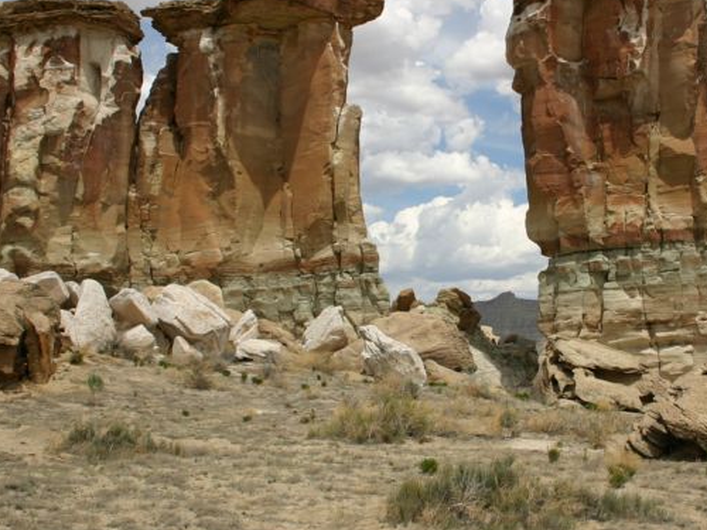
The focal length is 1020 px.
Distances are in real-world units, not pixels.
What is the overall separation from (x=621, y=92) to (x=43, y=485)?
20.8 meters

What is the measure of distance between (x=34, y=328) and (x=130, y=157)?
49.8 feet

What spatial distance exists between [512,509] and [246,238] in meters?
23.4

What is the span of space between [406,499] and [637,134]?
19.3 metres

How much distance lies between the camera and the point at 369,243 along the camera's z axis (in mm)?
31998

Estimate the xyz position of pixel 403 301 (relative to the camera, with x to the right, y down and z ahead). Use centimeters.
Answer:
(163, 118, 3267)

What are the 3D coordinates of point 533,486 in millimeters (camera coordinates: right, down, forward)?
(2045, 2519, 11413)

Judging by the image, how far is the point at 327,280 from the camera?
1255 inches

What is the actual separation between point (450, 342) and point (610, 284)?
4733 millimetres

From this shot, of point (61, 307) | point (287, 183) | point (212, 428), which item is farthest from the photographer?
point (287, 183)

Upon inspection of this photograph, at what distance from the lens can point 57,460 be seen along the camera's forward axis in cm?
1366

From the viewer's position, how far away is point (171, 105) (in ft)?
115

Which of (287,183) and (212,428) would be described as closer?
(212,428)

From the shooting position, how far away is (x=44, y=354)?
66.3 feet

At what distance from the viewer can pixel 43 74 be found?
33.5m

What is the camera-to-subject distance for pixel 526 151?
2915cm

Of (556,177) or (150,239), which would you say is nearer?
(556,177)

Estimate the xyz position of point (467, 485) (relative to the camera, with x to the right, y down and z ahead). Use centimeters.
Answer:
(128, 248, 1138)

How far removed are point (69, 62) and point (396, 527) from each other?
2636cm

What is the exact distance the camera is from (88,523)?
10.3 meters

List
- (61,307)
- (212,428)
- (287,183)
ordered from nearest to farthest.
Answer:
(212,428) → (61,307) → (287,183)

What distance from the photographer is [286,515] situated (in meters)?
11.1

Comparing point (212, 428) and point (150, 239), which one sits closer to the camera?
point (212, 428)
